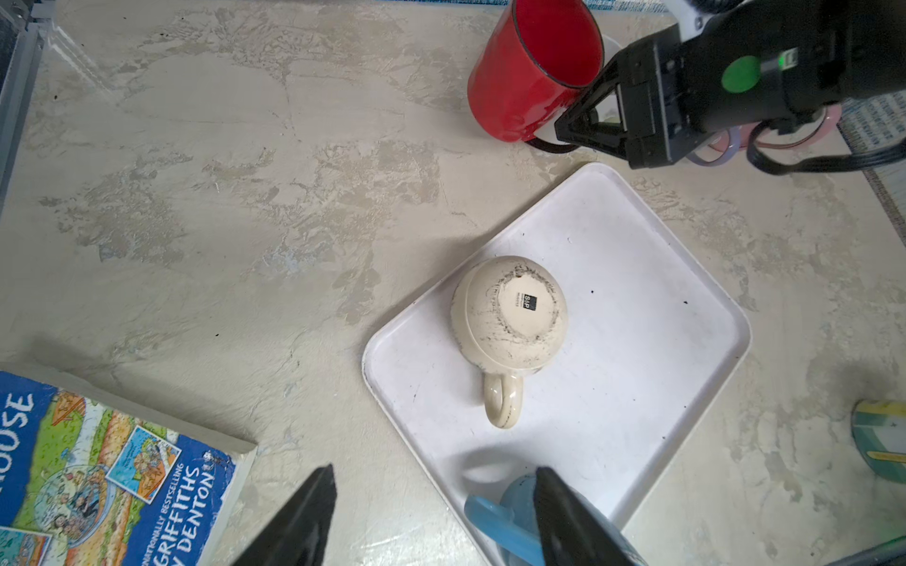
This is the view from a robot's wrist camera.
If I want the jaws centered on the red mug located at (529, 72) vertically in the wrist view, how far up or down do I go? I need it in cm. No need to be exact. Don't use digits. up: eleven centimetres
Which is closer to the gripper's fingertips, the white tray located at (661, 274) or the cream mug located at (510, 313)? the cream mug
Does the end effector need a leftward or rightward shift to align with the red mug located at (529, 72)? right
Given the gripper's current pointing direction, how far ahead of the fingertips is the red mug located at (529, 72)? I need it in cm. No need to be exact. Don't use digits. twenty-one centimetres
